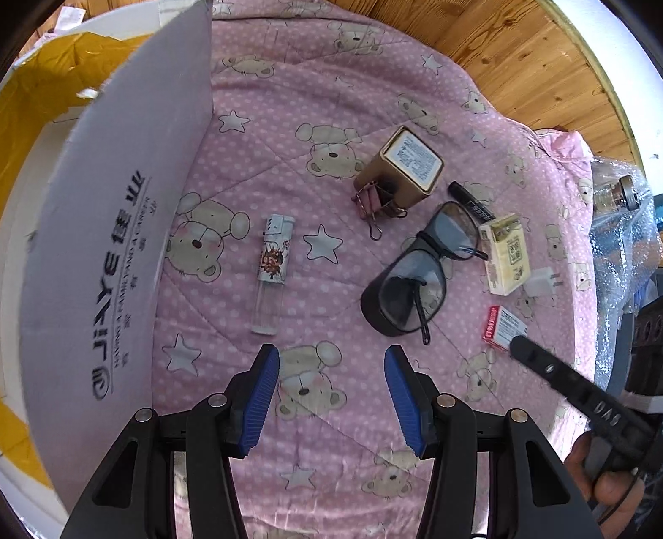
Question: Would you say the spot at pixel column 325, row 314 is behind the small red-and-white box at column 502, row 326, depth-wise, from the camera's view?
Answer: No.

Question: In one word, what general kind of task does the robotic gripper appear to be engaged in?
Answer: Picking

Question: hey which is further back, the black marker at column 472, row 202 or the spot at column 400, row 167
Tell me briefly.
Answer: That's the black marker.

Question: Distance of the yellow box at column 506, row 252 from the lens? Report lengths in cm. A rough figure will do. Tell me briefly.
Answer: Depth: 21 cm.

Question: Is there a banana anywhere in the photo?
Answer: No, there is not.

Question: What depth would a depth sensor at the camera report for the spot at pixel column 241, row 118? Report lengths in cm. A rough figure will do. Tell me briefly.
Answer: Maybe 18 cm.

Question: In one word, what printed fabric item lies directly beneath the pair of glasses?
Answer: Quilt

